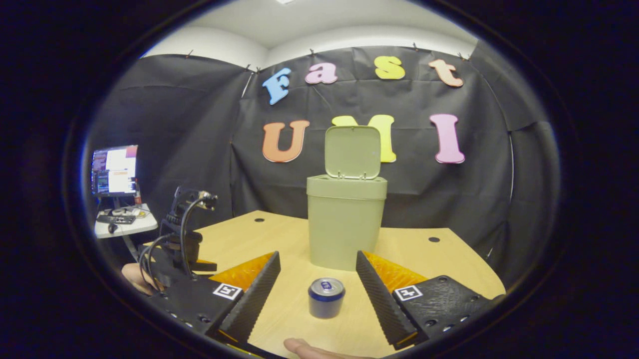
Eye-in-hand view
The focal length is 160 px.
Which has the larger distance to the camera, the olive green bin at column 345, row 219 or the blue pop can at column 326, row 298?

I think the olive green bin.

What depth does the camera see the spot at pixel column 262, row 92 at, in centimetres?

99 centimetres, roughly.

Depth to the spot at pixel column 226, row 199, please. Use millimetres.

The camera is 992 millimetres from the spot at pixel column 226, row 199.

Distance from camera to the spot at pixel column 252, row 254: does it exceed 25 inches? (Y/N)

N

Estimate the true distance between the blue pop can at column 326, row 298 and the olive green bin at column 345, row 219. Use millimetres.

About 219 millimetres.

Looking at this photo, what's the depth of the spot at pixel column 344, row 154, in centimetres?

It's 54 centimetres away.

